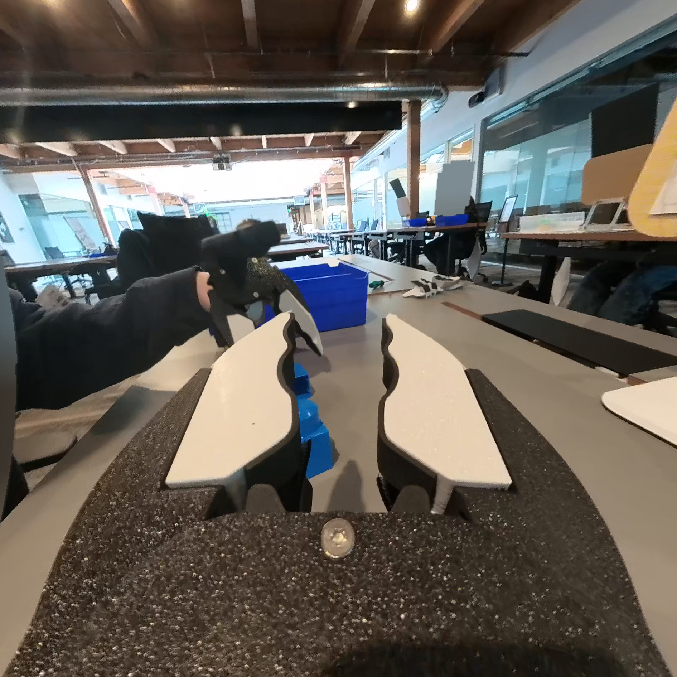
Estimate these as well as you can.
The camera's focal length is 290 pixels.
At what distance from the camera does point (228, 54) appear in feet? Roughly is fine. Leave out the unit.
12
Estimate the distance between the camera and point (127, 51). (in feet) Roughly is fine. Leave out the unit.
12
Find the depth of point (308, 59). (in feet) Roughly is fine. Leave out the unit.
13
Give me the depth of point (381, 11). (in feet) Roughly is fine. Leave out the unit.
12
is point (413, 257) behind point (466, 439) depth-wise
yep
distance from camera to point (126, 338) in feet? Roughly is fine. Leave out the unit.
1
Determine the distance from point (381, 11) to point (127, 51). (in feet) Roughly is fine. Leave out the unit.
10
